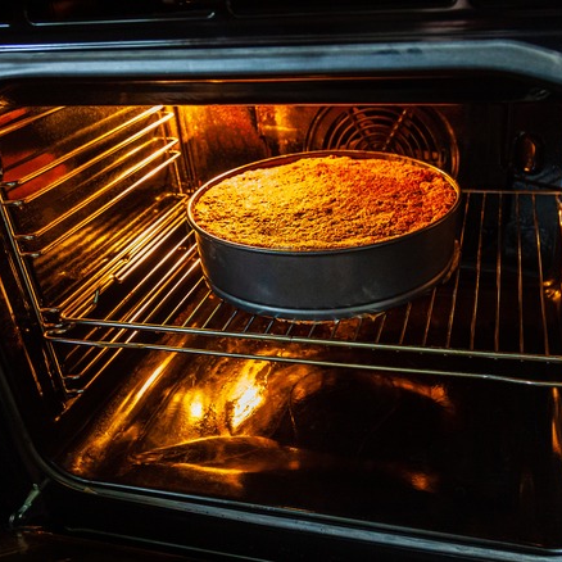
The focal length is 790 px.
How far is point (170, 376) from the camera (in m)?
0.755
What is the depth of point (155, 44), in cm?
44.4
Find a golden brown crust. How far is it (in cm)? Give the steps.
Pixel: (323, 203)
Endpoints: (193, 213), (454, 193)
Apparent size = √((454 − 193)² + (213 − 193)²) = 262 px
True size ≈ 21.7 cm
Depth = focal length × true size / apparent size = 790 × 21.7 / 262 = 65.4 cm
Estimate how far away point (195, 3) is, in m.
0.429
